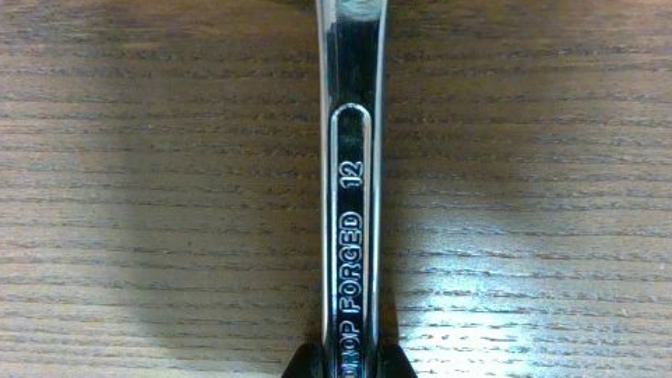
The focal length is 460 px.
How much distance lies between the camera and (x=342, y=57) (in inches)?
2.94

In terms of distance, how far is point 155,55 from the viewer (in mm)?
78

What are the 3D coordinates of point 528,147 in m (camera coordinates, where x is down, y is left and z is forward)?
(-0.007, -0.034, 0.079)

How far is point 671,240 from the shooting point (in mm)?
83

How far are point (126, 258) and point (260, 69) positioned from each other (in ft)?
0.151

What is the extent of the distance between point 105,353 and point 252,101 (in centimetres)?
6.4

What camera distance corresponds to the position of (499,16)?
73mm

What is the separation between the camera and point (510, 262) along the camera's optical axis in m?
0.086

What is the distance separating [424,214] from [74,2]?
0.225ft

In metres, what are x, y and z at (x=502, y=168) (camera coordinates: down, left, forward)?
(-0.004, -0.030, 0.081)

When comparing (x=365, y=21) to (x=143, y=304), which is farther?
(x=143, y=304)

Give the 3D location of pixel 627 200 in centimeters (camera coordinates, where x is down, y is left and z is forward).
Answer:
(0.2, -5.4, 8.1)

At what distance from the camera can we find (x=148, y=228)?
88mm

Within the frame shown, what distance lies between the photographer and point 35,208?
8.8 centimetres

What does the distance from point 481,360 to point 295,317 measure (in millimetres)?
40

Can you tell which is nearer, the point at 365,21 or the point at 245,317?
the point at 365,21

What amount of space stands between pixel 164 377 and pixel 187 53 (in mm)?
69

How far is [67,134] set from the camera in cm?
8.3

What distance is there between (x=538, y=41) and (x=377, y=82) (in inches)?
1.07

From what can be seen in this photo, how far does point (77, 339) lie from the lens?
97 mm
